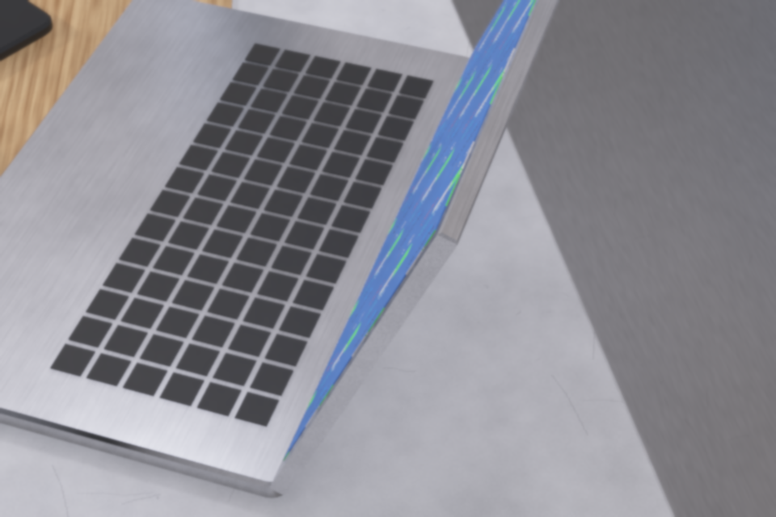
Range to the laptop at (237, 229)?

0.78m.

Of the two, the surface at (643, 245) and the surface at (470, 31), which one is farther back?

The surface at (470, 31).

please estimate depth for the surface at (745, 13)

2.27m.

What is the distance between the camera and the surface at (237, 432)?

0.69m.

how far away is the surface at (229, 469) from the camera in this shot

0.67m.

